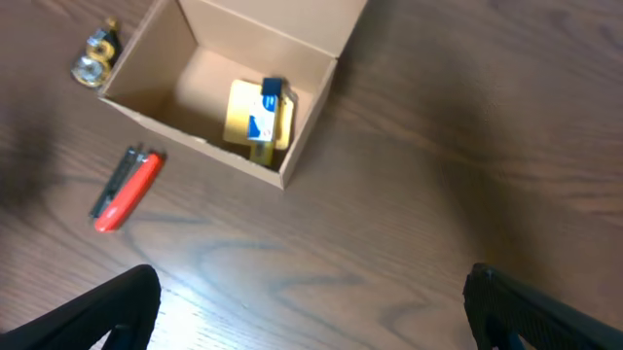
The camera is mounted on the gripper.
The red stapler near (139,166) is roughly 4.1 centimetres across.
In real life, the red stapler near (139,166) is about 10.2 centimetres long.
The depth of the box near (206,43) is 40.6 centimetres.
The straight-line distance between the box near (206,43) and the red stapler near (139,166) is 17.8 centimetres.
